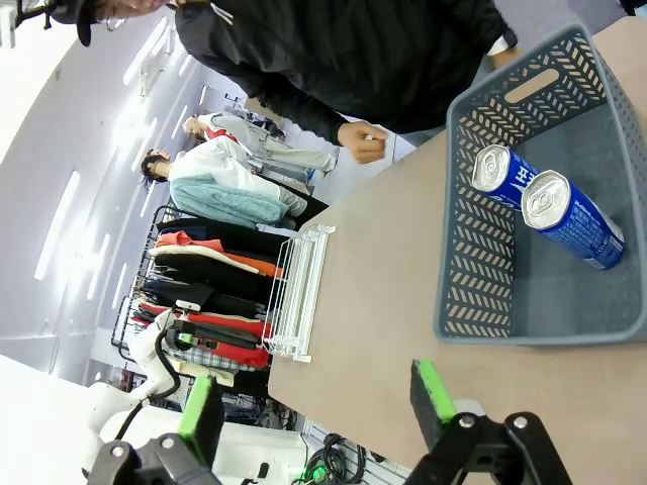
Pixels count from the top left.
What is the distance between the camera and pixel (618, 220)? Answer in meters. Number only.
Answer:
0.310
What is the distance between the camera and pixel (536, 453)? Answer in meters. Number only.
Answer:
0.083
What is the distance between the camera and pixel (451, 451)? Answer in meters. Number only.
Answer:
0.092
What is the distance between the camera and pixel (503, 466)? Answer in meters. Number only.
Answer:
0.096
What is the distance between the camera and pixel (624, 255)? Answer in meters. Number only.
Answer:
0.296
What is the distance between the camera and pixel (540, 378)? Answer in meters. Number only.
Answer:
0.384
